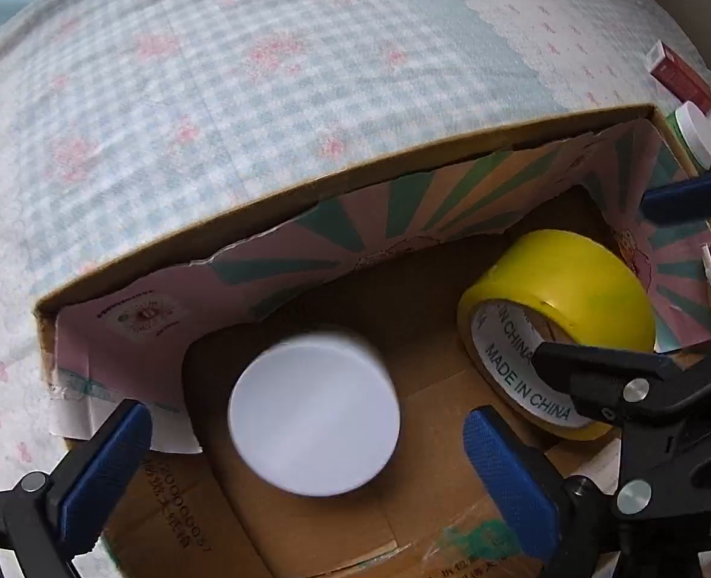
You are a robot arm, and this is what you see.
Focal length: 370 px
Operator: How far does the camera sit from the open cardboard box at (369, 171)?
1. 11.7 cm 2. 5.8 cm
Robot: 1
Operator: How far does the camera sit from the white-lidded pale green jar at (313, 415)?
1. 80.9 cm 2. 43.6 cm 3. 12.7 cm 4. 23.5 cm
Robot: 3
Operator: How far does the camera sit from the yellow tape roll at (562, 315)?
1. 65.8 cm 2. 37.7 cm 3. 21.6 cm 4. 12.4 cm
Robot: 4
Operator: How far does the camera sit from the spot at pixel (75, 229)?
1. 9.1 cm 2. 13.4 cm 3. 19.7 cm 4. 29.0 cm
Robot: 3
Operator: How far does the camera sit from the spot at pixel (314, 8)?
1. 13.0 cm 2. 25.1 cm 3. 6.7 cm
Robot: 2
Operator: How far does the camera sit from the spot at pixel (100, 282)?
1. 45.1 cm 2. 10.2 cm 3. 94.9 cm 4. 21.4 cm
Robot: 2
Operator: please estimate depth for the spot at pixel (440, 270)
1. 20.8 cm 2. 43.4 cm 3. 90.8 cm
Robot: 1
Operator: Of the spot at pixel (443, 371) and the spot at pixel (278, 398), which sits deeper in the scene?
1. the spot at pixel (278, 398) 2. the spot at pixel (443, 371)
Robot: 2
